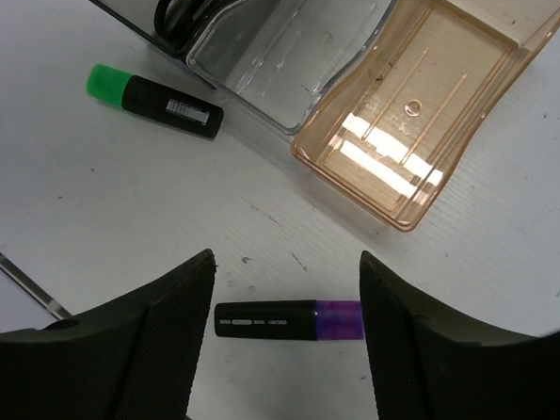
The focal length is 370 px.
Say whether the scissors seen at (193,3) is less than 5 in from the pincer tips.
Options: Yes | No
No
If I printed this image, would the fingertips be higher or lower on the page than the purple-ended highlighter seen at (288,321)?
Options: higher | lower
higher
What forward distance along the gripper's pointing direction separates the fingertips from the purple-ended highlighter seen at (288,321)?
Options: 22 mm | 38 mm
22 mm
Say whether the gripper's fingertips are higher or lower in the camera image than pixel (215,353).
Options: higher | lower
higher
